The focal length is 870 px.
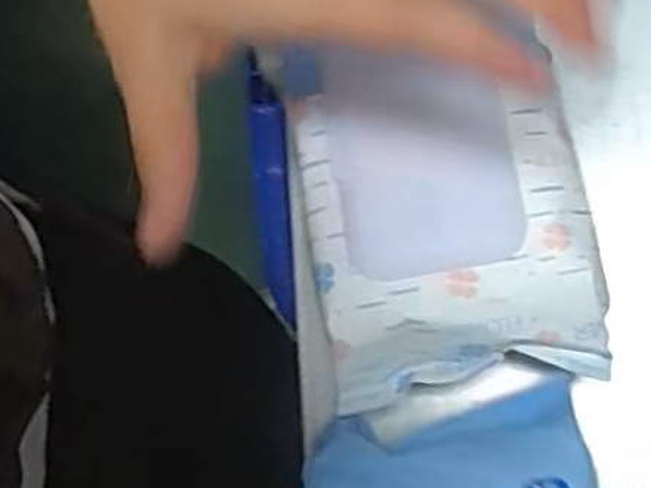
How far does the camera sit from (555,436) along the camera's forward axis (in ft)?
0.942

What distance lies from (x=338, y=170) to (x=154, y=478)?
0.308 meters

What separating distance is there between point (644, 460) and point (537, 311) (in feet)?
0.315

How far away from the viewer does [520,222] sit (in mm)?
291

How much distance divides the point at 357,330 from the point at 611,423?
0.405 ft

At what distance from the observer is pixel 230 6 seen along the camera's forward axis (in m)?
0.245

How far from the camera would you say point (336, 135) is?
308mm

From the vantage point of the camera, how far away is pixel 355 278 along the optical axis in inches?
11.72

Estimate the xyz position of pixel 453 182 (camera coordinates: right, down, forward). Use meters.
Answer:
(0.045, -0.021, 0.297)

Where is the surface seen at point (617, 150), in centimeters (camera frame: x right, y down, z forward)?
(12.4, -4.0, 35.5)

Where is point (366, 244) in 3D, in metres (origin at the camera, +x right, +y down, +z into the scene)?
(0.015, 0.000, 0.298)

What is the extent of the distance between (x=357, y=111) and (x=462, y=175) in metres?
0.044

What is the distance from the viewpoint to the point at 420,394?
0.355 metres

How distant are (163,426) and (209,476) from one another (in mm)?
42

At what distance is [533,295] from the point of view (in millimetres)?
290

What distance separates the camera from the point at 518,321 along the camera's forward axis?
291 mm

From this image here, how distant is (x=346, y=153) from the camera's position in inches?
12.02
